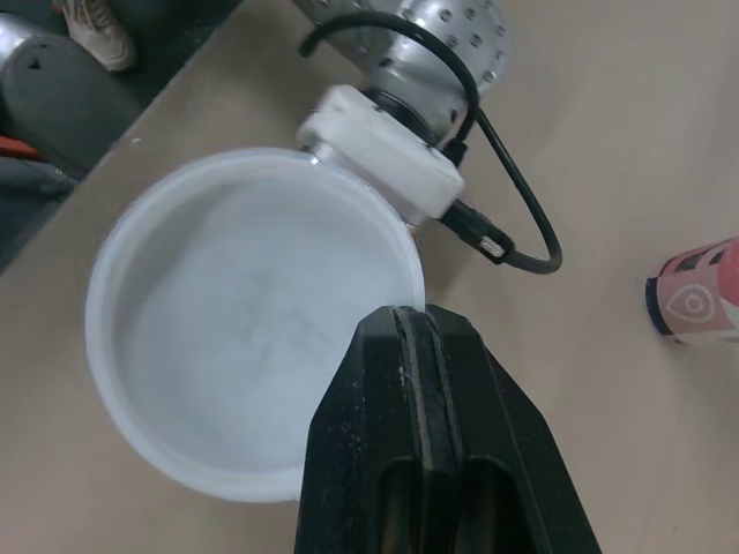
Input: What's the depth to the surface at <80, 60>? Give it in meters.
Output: 0.340m.
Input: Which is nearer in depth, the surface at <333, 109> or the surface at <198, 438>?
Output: The surface at <198, 438>.
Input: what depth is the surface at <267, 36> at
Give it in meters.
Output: 0.249m.
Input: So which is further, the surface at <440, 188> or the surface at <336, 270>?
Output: The surface at <440, 188>.
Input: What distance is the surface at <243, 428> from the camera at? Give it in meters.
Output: 0.098m.
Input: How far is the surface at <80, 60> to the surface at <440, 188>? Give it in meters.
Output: 0.338m.
